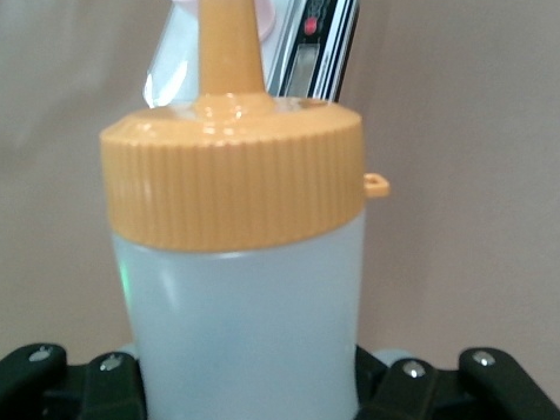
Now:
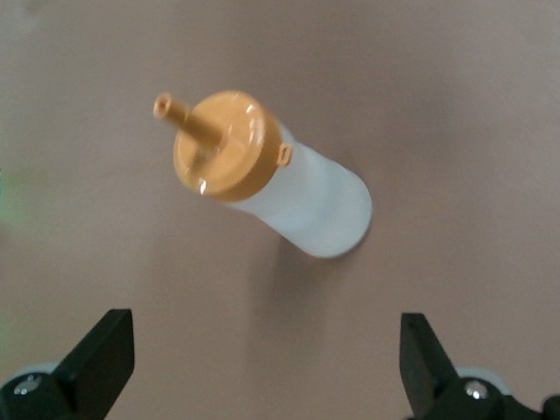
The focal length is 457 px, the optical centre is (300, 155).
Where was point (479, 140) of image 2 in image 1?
out of view
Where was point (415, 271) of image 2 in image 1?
out of view
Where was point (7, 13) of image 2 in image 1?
[4, 142]
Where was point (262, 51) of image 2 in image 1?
hidden
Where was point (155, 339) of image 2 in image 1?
out of view
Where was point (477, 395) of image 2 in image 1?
on the gripper
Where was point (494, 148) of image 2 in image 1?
out of view
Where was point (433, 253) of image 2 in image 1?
out of view
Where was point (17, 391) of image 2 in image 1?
on the gripper
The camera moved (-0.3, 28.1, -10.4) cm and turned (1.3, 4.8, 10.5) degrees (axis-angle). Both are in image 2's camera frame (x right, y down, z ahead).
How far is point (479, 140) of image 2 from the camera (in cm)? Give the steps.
Same point in image 1: out of view, so can't triangulate
Depth by eye ≈ 32.7 cm
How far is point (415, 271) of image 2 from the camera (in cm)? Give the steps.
Same point in image 1: out of view, so can't triangulate
Depth by eye ≈ 31.6 cm
